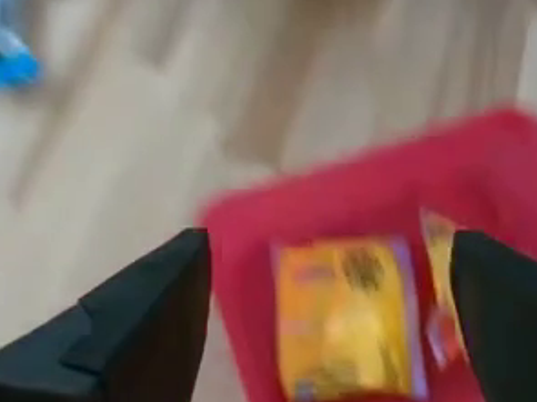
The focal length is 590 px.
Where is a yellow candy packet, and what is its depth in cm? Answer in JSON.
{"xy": [346, 295], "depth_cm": 31.4}
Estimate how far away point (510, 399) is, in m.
0.085
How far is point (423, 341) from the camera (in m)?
0.314
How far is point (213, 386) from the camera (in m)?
0.304
